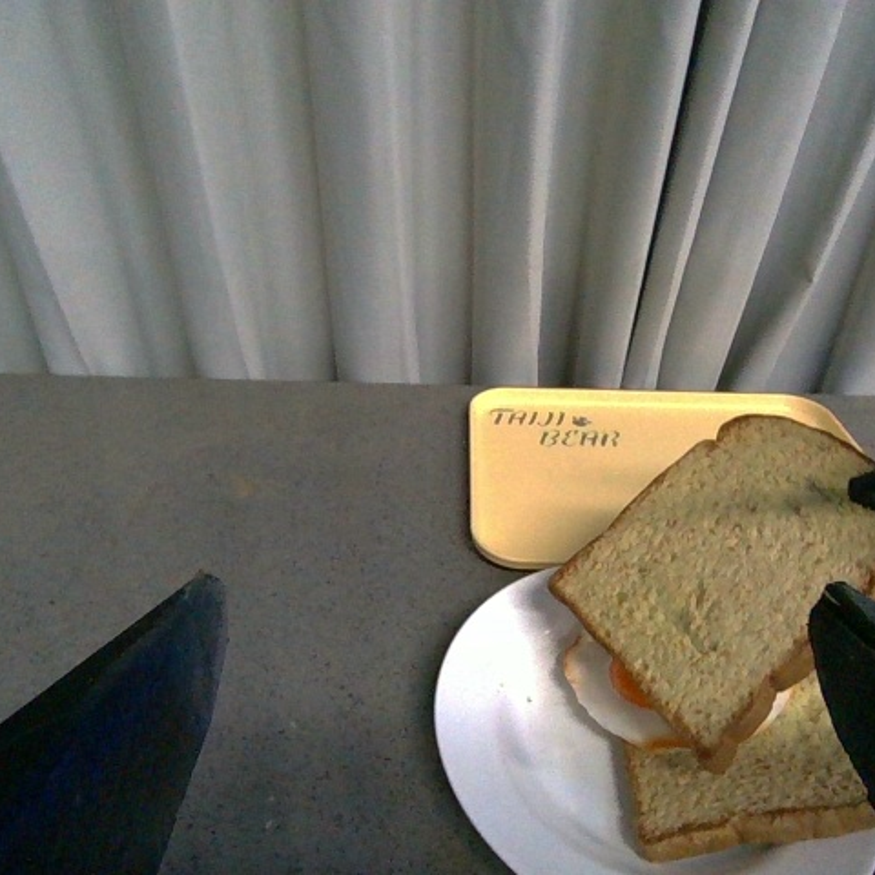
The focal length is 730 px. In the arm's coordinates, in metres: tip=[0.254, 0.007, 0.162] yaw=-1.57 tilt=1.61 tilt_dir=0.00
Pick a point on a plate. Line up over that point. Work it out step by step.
Plate: at (535, 773)
Where the gripper would land: below the image
Offset right in the image ≈ 0.039 m
Offset up in the image ≈ 0.147 m
Image right, in the arm's axes = (cos(yaw), sin(yaw)) = (cos(-1.57), sin(-1.57)) = (0.001, -1.000)
Image up, in the arm's axes = (-sin(yaw), cos(yaw)) = (1.000, 0.001)
Move = offset right × image right + offset up × image up = 0.039 × (0.001, -1.000) + 0.147 × (1.000, 0.001) = (0.147, -0.039) m
Target = tip + move = (0.254, 0.007) + (0.147, -0.039) = (0.401, -0.032) m
Length of the move = √(0.147² + (-0.039)²) = 0.152 m
Already lined up (within 0.02 m)? 0.152 ≥ 0.02, so no
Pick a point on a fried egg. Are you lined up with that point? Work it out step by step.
Fried egg: at (607, 693)
Where the gripper would land: below the image
Offset right in the image ≈ 0.076 m
Offset up in the image ≈ 0.177 m
Image right, in the arm's axes = (cos(yaw), sin(yaw)) = (cos(-1.57), sin(-1.57)) = (0.001, -1.000)
Image up, in the arm's axes = (-sin(yaw), cos(yaw)) = (1.000, 0.001)
Move = offset right × image right + offset up × image up = 0.076 × (0.001, -1.000) + 0.177 × (1.000, 0.001) = (0.177, -0.076) m
Target = tip + move = (0.254, 0.007) + (0.177, -0.076) = (0.431, -0.069) m
Length of the move = √(0.177² + (-0.076)²) = 0.193 m
Lined up (within 0.02 m)? 0.193 ≥ 0.02, so no
